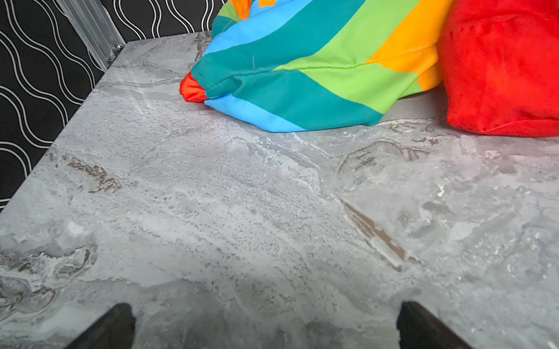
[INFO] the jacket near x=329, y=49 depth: 9 inches.
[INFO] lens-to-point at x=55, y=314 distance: 6 inches.
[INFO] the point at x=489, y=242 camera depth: 6 inches.
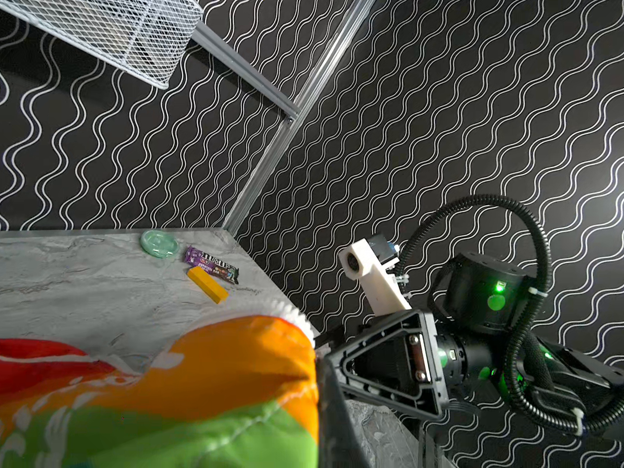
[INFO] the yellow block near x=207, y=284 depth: 22 inches.
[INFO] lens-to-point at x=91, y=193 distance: 19 inches.
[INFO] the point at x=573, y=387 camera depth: 9 inches.
